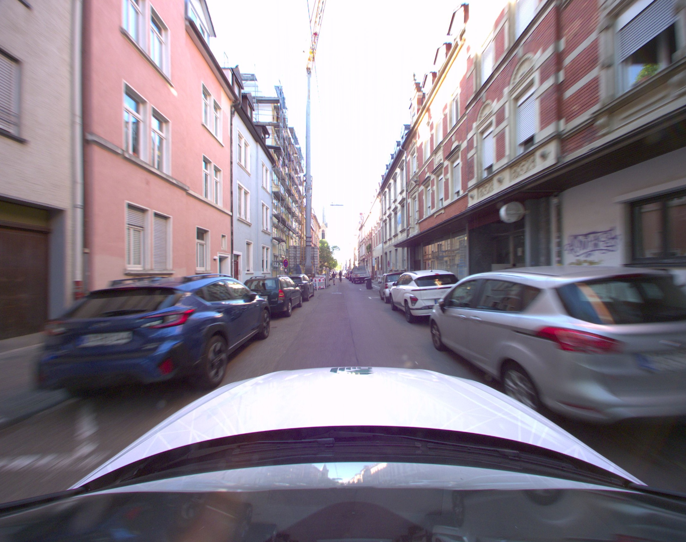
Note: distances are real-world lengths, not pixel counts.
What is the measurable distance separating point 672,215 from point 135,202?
41.6 ft

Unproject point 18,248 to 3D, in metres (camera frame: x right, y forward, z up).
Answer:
(-6.69, 5.21, 0.42)

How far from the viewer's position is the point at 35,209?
18.2ft

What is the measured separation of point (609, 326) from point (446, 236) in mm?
12959

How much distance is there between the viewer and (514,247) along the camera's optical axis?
1070 centimetres

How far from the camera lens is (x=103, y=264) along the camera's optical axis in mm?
6557

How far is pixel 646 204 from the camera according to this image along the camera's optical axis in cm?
504

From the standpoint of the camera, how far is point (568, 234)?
6519mm

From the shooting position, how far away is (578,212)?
245 inches

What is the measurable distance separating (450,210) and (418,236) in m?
2.37

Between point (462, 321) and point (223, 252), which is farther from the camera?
point (223, 252)

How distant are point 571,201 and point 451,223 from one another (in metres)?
4.82

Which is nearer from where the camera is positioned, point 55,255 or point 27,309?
point 27,309

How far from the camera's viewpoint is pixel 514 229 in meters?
10.6

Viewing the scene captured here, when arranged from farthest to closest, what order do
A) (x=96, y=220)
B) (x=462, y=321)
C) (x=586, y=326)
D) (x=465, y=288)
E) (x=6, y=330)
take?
(x=96, y=220) > (x=6, y=330) > (x=465, y=288) > (x=462, y=321) > (x=586, y=326)

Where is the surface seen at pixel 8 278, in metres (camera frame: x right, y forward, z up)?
(-6.69, 5.06, -0.18)

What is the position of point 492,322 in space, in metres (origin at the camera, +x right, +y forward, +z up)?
(1.76, 3.12, -0.64)

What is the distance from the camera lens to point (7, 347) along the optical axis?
5.06 metres

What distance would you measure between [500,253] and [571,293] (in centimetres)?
1731

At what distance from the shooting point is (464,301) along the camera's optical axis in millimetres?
4007

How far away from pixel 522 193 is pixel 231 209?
45.1 ft

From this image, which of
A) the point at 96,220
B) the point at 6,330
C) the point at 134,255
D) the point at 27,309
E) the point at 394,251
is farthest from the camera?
the point at 394,251
